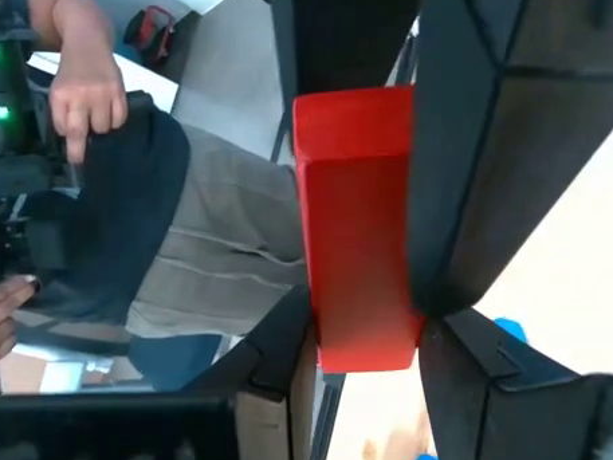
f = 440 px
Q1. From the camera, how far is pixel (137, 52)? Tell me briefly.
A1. Along the camera's viewing axis, pixel (137, 52) is 312.4 cm out.

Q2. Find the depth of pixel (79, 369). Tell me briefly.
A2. Measured from the camera, pixel (79, 369) is 113.4 cm away.

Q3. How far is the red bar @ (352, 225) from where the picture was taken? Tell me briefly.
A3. Looking through the camera, the red bar @ (352, 225) is about 6.6 cm away.

